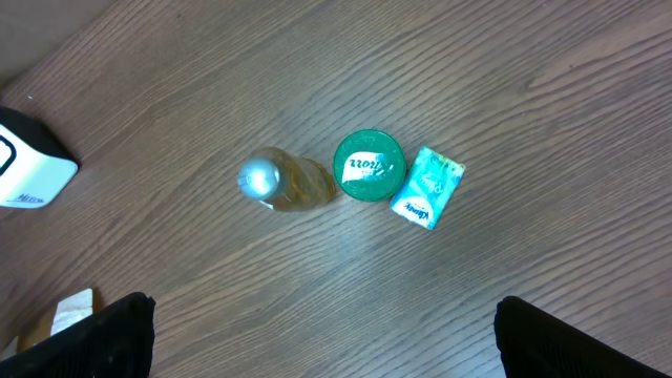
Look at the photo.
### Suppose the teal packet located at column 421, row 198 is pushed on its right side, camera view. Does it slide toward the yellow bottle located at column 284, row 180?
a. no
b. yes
b

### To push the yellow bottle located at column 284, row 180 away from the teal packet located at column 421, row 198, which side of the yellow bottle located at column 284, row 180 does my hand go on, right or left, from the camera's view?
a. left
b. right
b

